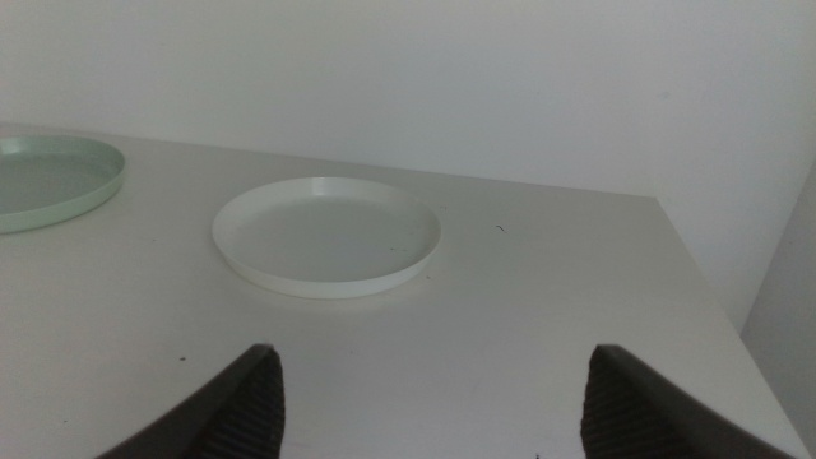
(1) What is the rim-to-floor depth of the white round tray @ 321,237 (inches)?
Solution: 0.6
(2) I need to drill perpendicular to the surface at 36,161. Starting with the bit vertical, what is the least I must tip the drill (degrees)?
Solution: 3
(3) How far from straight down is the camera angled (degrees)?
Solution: 62
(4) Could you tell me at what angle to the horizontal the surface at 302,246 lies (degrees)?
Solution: 1
